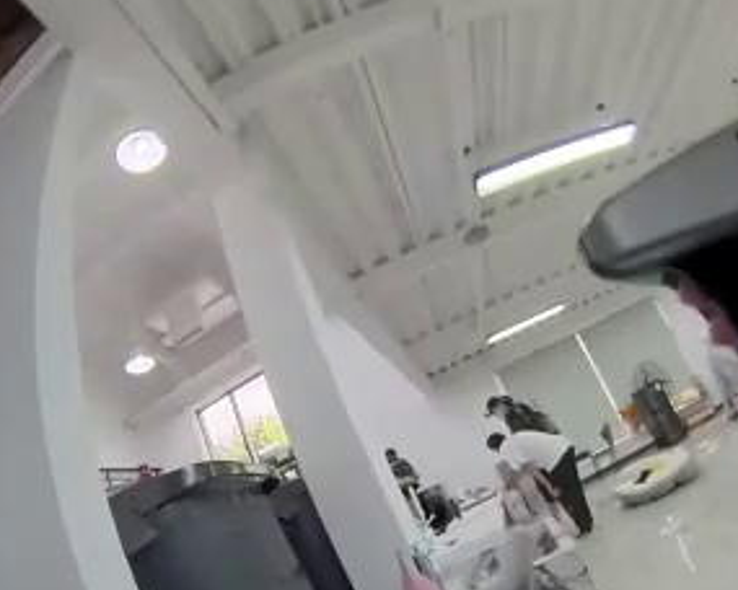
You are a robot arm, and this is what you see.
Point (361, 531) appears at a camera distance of 109.2 centimetres.
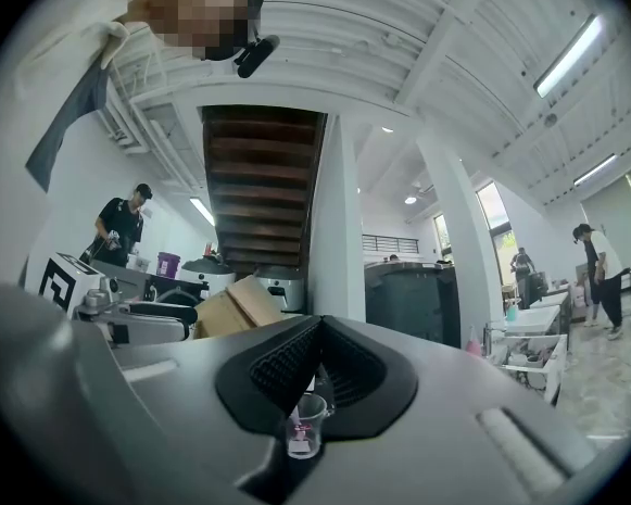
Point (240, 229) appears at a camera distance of 218.0 centimetres.
